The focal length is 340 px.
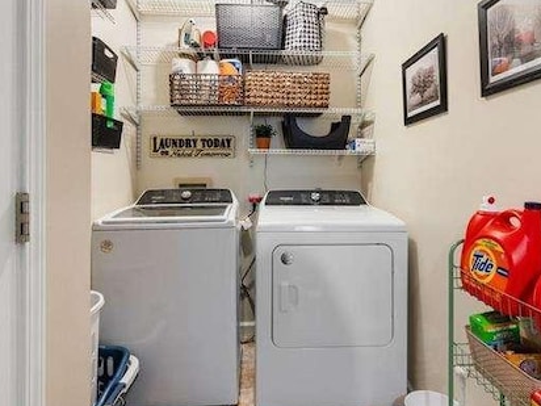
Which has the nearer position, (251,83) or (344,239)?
(344,239)

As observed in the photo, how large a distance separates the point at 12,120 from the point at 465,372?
163cm

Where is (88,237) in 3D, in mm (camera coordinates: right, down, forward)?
(-573, 102, 1096)

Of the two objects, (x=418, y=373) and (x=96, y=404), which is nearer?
(x=96, y=404)

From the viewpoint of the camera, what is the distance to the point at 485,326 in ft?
3.59

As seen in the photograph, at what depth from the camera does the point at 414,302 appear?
1894 millimetres

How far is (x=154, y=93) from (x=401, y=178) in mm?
1911

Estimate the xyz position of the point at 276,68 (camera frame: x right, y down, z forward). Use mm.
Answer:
(49, -1080, 2652)

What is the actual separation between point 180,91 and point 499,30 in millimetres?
1753

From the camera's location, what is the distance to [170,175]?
8.73ft

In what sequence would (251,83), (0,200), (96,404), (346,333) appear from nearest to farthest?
(0,200) → (96,404) → (346,333) → (251,83)

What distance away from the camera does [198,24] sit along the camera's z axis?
2568 millimetres

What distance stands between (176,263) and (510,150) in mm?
1505

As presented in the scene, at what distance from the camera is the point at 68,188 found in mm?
919

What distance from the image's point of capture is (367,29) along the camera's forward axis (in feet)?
8.13

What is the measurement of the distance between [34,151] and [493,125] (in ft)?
4.56

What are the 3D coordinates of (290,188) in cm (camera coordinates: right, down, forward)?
(16, -13, 273)

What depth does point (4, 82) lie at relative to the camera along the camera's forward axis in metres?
0.66

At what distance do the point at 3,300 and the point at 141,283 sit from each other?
3.58 ft

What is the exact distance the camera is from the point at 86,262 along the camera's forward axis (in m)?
1.08

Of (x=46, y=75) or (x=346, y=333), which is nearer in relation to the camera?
(x=46, y=75)

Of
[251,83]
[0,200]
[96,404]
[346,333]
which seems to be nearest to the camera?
[0,200]

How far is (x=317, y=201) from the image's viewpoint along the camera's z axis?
2.41 m
